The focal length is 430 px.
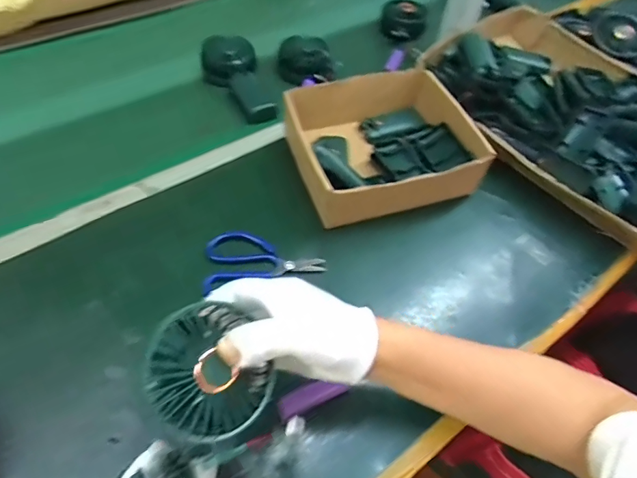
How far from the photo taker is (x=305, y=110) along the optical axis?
0.537 m

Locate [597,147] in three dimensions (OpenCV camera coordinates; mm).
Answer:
(370, -121, 574)

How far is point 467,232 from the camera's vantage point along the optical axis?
51.3 cm

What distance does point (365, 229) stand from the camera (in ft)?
1.765

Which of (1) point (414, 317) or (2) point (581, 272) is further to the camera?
(2) point (581, 272)

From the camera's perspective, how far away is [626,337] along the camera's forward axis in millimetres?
760

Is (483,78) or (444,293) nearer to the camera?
(444,293)

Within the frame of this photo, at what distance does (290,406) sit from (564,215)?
1.412ft

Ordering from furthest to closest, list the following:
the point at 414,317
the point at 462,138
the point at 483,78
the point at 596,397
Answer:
the point at 483,78 → the point at 462,138 → the point at 414,317 → the point at 596,397

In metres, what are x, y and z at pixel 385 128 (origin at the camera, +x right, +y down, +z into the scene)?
(0.100, -0.167, 0.652)

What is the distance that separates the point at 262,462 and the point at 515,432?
217mm

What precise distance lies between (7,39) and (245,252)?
2.082ft

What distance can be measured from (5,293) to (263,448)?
0.973 feet

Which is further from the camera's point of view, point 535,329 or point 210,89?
point 210,89

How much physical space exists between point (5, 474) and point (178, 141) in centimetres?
46.8

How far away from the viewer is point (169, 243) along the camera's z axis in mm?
500

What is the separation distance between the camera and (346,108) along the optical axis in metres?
0.573

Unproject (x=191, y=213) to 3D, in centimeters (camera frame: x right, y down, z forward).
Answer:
(-15.1, -3.0, 51.1)

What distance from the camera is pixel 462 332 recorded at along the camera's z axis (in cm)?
45.6

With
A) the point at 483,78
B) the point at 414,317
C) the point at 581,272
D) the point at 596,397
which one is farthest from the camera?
the point at 483,78

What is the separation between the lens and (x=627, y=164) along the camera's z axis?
1.805 ft

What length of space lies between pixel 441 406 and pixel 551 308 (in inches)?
8.29

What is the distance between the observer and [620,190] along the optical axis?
0.541 meters
